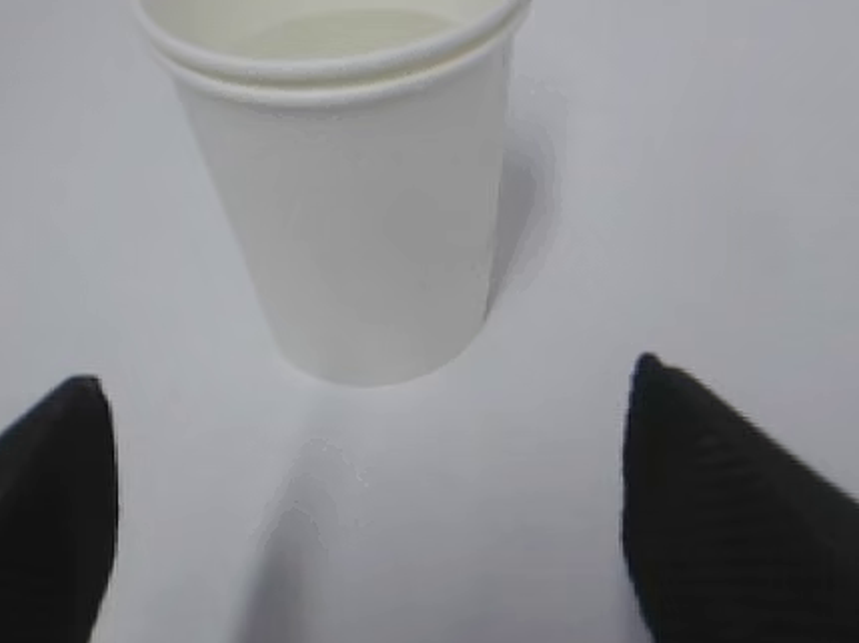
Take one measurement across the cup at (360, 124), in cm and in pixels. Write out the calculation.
Real size ≈ 5.9 cm
Edge pixels: (216, 188), (510, 59)
Size in the image = sqrt((510 - 216)^2 + (188 - 59)^2) = 321 px
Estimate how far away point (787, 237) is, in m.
0.245
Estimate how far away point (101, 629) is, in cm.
18.4
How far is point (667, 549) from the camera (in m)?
0.107
